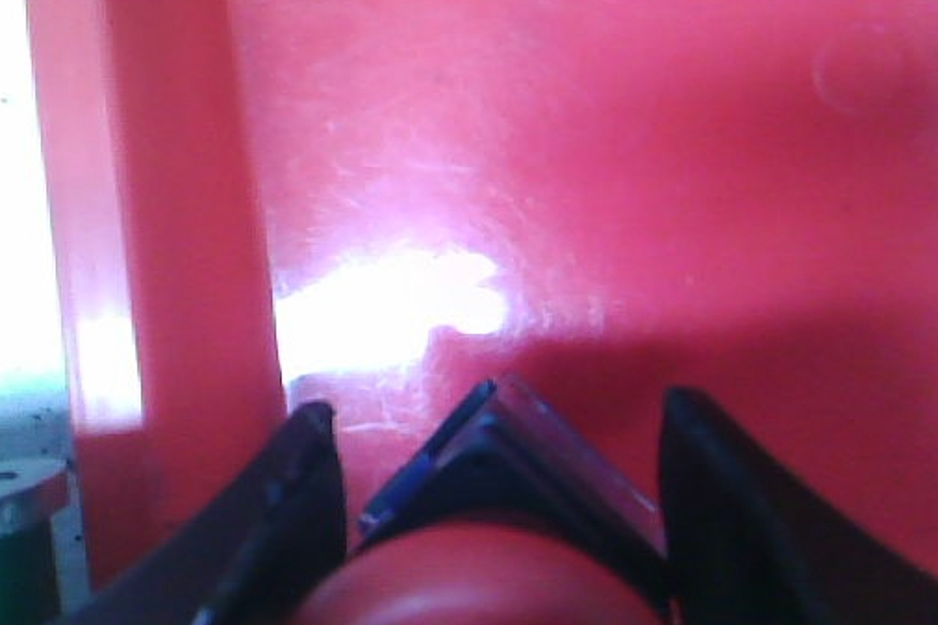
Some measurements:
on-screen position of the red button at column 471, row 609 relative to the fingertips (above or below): below
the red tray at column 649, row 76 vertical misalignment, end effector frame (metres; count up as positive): 0.036
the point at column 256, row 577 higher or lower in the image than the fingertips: lower
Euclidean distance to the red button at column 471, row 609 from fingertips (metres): 0.030
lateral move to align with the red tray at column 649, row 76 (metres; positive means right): 0.025
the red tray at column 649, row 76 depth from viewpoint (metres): 0.168
